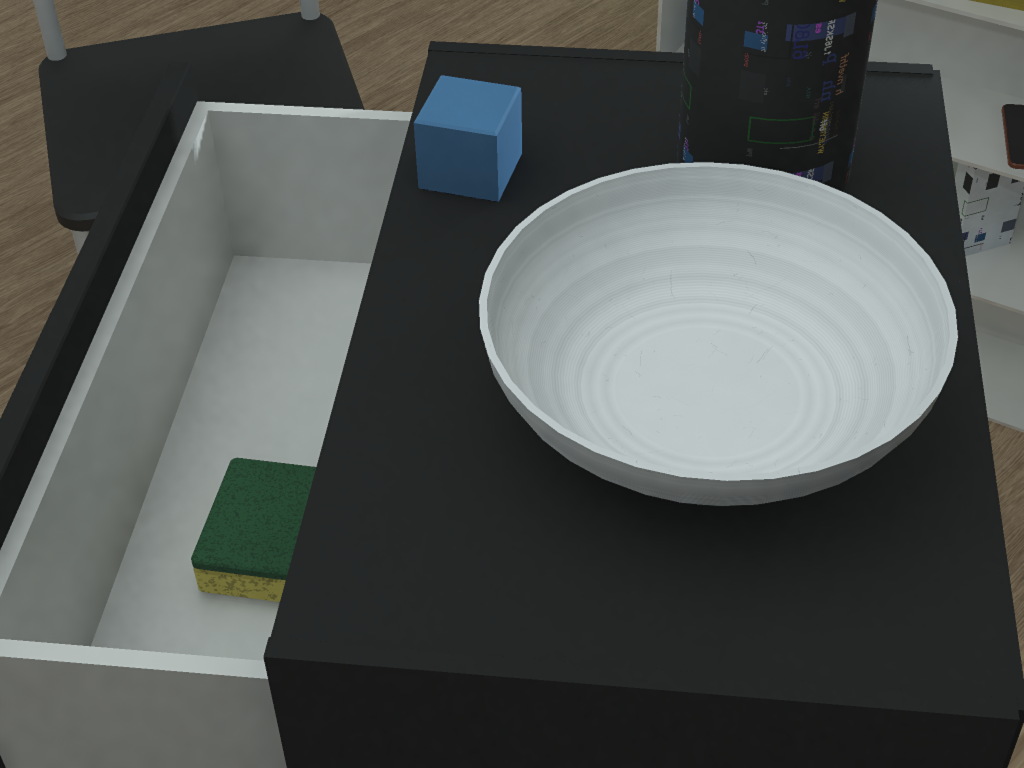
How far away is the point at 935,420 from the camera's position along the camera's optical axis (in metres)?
0.647

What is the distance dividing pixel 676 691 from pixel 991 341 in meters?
2.128

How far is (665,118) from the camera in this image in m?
0.799

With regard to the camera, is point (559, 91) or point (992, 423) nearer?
point (559, 91)

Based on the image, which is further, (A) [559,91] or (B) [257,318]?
(B) [257,318]

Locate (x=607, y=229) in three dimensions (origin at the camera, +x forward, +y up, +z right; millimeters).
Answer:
(690, 67, 41)

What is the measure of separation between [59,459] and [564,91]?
1.030ft

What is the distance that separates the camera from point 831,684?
55.6 cm

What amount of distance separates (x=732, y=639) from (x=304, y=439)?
0.330 meters

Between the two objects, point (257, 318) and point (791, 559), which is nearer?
point (791, 559)

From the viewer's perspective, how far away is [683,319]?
0.686 meters

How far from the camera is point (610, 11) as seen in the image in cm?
328.8

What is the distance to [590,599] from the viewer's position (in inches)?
23.04

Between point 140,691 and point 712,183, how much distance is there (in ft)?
1.039

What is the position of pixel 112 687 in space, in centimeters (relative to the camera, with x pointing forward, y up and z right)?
(62.1, -11.8, -15.5)

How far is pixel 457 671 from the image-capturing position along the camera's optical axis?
1.847 feet

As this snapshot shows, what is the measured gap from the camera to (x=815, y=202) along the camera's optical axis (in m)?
0.680
